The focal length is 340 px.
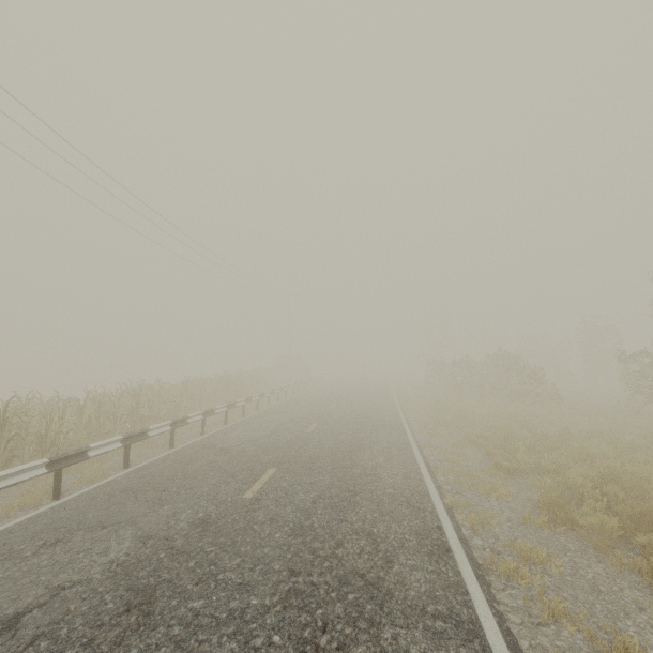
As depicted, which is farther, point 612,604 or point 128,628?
point 612,604

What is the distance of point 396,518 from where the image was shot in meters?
5.91

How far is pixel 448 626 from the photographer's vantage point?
3.59m

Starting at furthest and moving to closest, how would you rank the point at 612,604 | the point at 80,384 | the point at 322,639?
the point at 80,384, the point at 612,604, the point at 322,639

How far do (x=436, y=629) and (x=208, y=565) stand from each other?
2786 millimetres

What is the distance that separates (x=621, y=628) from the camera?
383cm

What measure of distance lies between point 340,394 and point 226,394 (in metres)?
8.78

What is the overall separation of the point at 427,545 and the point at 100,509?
18.7 feet

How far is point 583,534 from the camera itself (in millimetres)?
5442

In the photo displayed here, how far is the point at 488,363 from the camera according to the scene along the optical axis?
2464cm

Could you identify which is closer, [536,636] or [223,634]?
[223,634]

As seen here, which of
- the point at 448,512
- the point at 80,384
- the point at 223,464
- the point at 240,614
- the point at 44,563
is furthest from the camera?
the point at 80,384

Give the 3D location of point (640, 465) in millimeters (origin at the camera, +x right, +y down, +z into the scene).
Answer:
(7735, 3450, 8542)

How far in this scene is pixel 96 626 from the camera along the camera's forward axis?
134 inches

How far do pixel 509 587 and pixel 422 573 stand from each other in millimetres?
1124

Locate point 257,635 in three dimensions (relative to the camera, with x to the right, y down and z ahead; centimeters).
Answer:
(-67, 301, 334)

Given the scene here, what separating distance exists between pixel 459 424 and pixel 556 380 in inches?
1095

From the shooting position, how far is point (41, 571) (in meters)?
4.32

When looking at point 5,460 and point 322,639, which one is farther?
point 5,460

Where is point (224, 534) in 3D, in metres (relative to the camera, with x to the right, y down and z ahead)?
(-1.55, 3.17, 5.19)

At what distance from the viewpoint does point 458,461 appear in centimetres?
961

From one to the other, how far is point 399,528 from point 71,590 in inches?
175

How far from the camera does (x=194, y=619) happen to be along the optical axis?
3.52 metres
